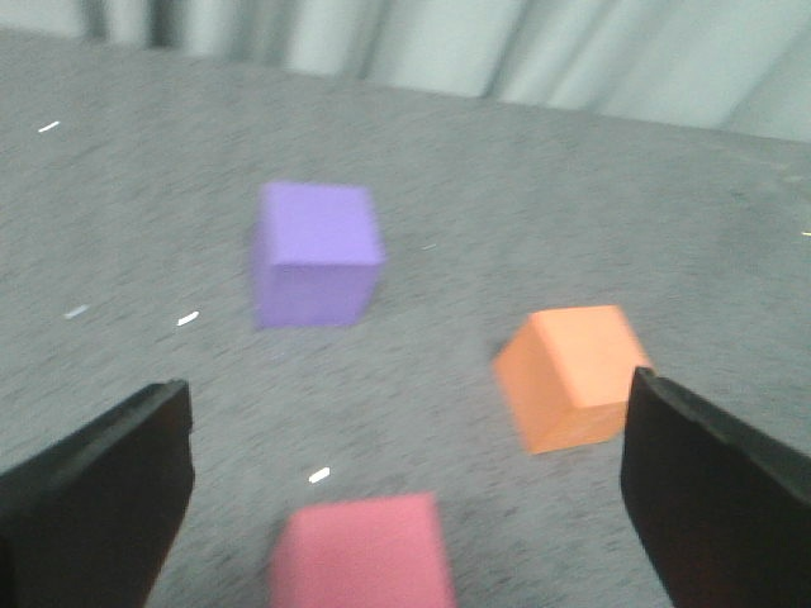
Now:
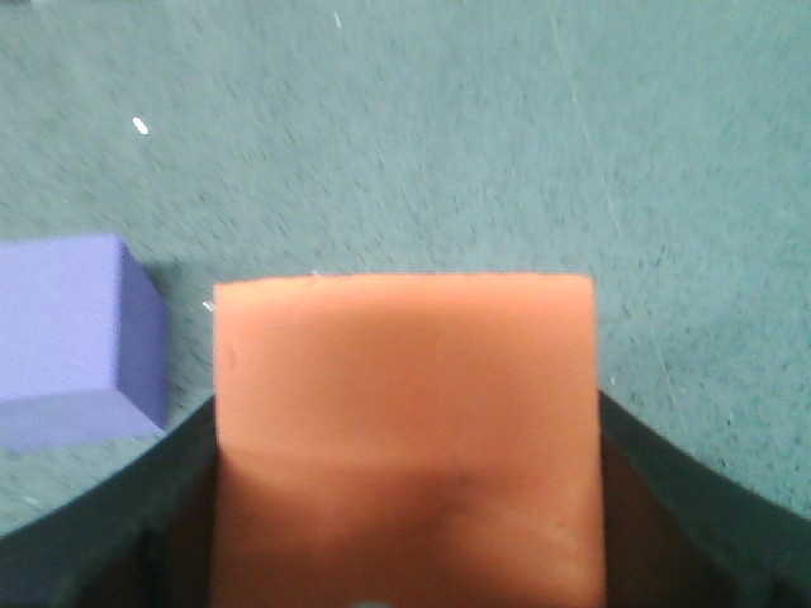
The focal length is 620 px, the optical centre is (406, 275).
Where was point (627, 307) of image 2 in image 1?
[614, 280]
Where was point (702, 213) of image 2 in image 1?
[643, 236]
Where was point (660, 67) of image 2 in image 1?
[605, 155]
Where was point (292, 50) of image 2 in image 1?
[384, 112]
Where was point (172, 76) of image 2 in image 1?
[310, 117]
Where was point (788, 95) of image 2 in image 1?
[676, 180]
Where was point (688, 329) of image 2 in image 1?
[649, 295]
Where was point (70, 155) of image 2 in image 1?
[253, 155]
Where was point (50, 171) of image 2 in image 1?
[242, 163]
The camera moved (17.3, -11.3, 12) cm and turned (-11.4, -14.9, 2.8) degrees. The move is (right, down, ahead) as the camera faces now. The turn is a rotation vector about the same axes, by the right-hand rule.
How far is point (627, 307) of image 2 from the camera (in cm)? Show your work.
Same point in image 1: (614, 280)
Lens distortion: small
With the camera's turn undone = (614, 280) rotated by (11.4, 14.9, -2.8) degrees = (820, 130)
Disparity in x = 820 − 627 = 193 px
Pixels from centre = 820 − 406 = 414 px
Depth = (focal length × move right − pixels from centre × move ahead) / disparity = (620 × 17.3 − 414 × 12) / 193 = (10726 − 4968) / 193 = 5758 / 193 = 29.8 cm
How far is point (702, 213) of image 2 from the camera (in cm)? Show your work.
Same point in image 1: (643, 236)
Lens distortion: small
With the camera's turn undone = (643, 236) rotated by (11.4, 14.9, -2.8) degrees = (862, 73)
Disparity in x = 862 − 702 = 160 px
Pixels from centre = 862 − 406 = 456 px
Depth = (focal length × move right − pixels from centre × move ahead) / disparity = (620 × 17.3 − 456 × 12) / 160 = (10726 − 5472) / 160 = 5254 / 160 = 32.8 cm
